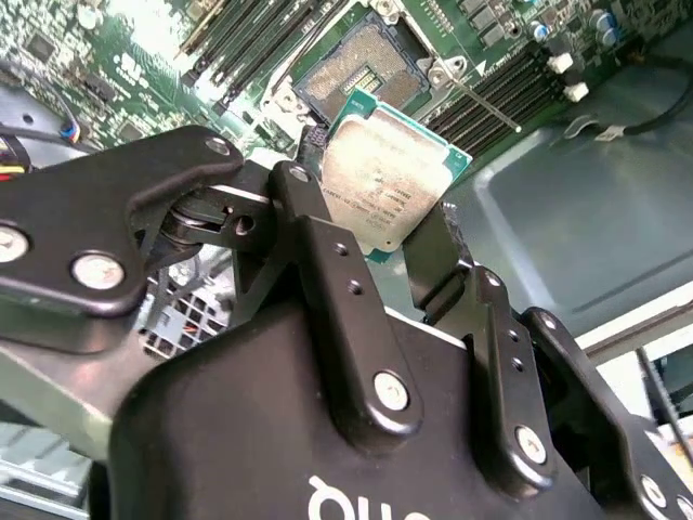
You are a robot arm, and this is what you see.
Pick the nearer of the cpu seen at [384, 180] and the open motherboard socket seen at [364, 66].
cpu
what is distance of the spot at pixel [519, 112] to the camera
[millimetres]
253
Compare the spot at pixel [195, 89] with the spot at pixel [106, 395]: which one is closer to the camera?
spot at pixel [106, 395]
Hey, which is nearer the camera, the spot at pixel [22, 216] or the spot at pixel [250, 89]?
spot at pixel [22, 216]
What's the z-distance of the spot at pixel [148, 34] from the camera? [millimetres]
225
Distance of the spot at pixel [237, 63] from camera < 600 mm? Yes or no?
Yes.
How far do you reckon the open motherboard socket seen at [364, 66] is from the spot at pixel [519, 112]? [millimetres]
97
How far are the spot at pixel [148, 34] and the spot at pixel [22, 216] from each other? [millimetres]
207
